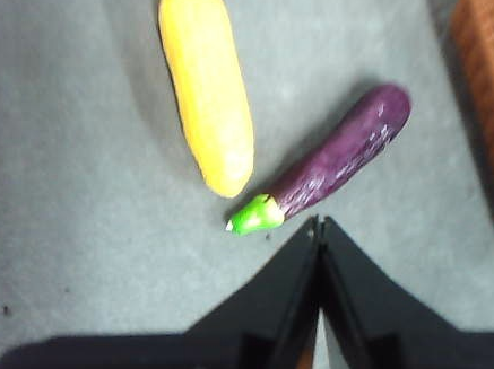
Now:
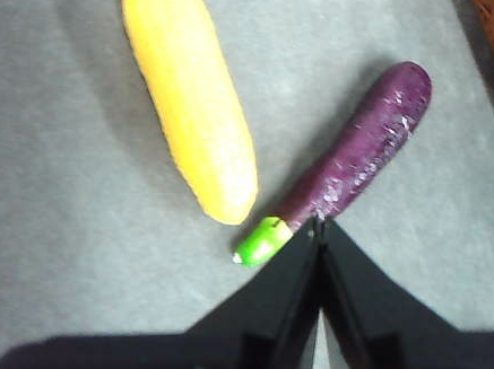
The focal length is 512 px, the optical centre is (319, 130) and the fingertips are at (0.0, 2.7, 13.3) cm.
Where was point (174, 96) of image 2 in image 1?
[193, 84]
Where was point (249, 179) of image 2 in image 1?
[246, 159]
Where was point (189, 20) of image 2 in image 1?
[213, 24]
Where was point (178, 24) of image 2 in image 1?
[204, 25]
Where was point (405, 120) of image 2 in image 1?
[384, 130]
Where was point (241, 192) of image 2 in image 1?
[239, 168]
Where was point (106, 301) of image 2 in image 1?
[115, 246]
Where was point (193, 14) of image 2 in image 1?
[218, 19]
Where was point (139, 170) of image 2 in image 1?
[155, 142]
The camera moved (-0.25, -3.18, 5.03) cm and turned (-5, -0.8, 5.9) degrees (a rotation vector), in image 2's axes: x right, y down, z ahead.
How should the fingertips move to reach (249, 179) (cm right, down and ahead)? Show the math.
In image 1: (246, 159)
Lens distortion: small
Corrected for the turn = (246, 159) rotated by (5, 0.8, -5.9) degrees = (254, 121)
Disparity in y = 121 - 179 = -58 px
Pixels from centre = 121 - 130 = -9 px
Depth = (focal length · move down - pixels from centre · move ahead) / disparity = (512 · (-3.18) - (-9) · 5.03) / (-58) = (-1628.16 - (-45.27)) / (-58) = -1582.89 / (-58) = 27.3 cm
Right of the camera = (x - centre x) · depth / focal length = (249 - 319) · 27.3 / 512 = -3.7 cm
Down from the camera = (y - centre y) · depth / focal length = (179 - 130) · 27.3 / 512 = 2.6 cm
Offset = (right, down, depth) - fingertips = (-3.7, 2.6, 27.3) - (0.0, 2.7, 13.3) = (-3.7, -0.1, 14.0) cm
Would the fingertips close on that exact spot? no
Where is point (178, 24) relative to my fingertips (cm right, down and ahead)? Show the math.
In image 1: (204, 25)
Lens distortion: small
Corrected for the turn = (204, 25) rotated by (5, 0.8, -5.9) degrees = (196, -10)
Disparity in y = -10 - 24 = -34 px
Pixels from centre = -10 - 130 = -140 px
Depth = (focal length · move down - pixels from centre · move ahead) / disparity = (512 · (-3.18) - (-140) · 5.03) / (-34) = (-1628.16 - (-704.2)) / (-34) = -923.96 / (-34) = 27.2 cm
Right of the camera = (x - centre x) · depth / focal length = (178 - 319) · 27.2 / 512 = -7.5 cm
Down from the camera = (y - centre y) · depth / focal length = (24 - 130) · 27.2 / 512 = -5.6 cm
Offset = (right, down, depth) - fingertips = (-7.5, -5.6, 27.2) - (0.0, 2.7, 13.3) = (-7.5, -8.3, 13.9) cm
Would the fingertips close on that exact spot? no
